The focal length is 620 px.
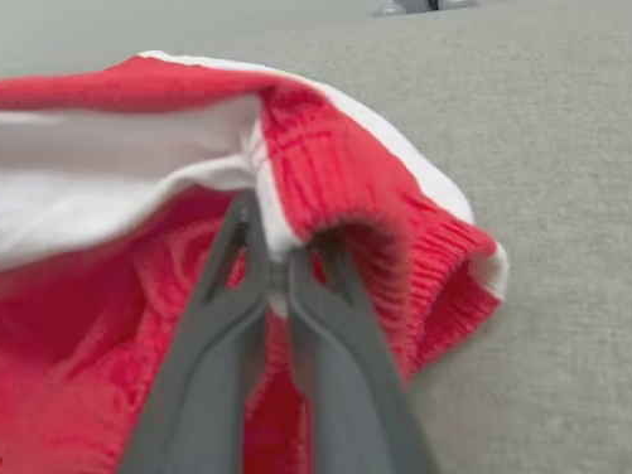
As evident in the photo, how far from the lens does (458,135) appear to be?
0.248 metres

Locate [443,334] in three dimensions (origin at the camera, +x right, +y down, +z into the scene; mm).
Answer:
(34, 26, 174)

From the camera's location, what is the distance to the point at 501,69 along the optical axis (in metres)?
0.282

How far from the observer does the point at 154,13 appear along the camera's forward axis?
0.716m

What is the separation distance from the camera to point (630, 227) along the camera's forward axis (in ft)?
0.640

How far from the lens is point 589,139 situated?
0.230 metres

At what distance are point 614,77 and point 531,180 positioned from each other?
3.00 inches

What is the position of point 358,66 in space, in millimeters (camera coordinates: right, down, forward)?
(22, -89, 316)

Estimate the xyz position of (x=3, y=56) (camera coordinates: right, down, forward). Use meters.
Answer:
(-0.439, -0.254, 0.822)

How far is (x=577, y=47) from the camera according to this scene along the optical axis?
0.284 metres

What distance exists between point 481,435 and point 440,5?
567mm

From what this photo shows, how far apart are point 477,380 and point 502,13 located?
240mm

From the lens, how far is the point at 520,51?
293 mm

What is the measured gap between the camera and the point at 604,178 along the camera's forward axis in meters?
0.213

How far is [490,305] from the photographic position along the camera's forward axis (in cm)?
17.6

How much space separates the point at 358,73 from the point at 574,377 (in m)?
0.193
